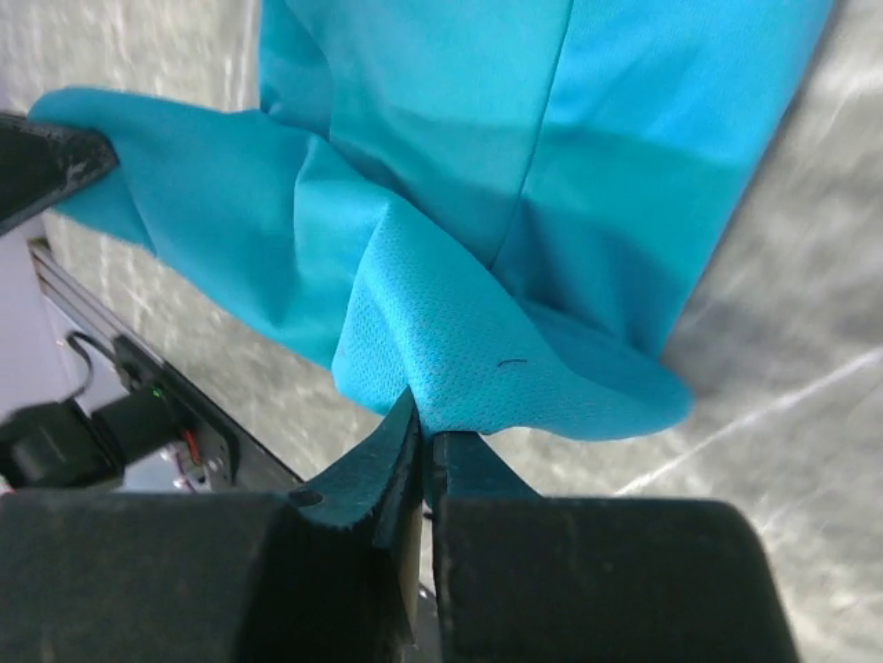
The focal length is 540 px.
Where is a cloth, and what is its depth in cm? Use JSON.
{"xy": [471, 203], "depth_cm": 22.1}
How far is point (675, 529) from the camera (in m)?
0.032
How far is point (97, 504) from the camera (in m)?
0.034
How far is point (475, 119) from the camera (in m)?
0.207
